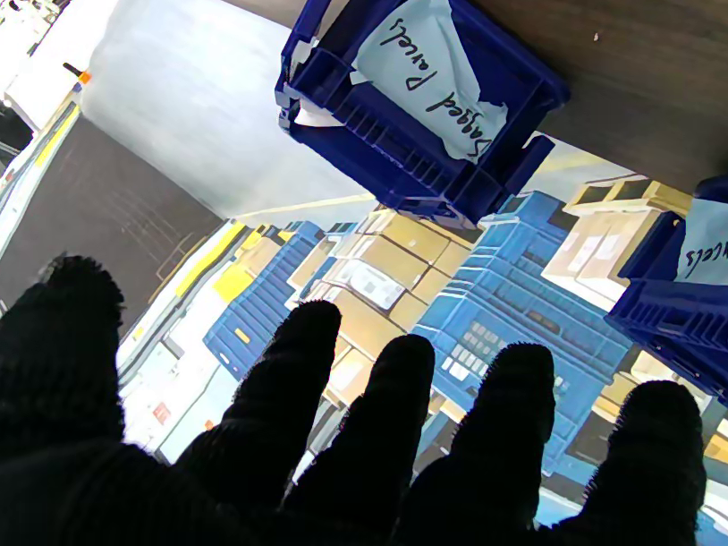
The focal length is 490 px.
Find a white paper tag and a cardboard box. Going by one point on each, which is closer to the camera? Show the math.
White paper tag: pixel (411, 59), depth ≈ 37.1 cm
Cardboard box: pixel (408, 310), depth ≈ 56.7 cm
Depths: 37.1 < 56.7
Closer to the camera: white paper tag
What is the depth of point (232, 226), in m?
0.749
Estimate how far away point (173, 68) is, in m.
0.934
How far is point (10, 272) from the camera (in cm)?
89.8
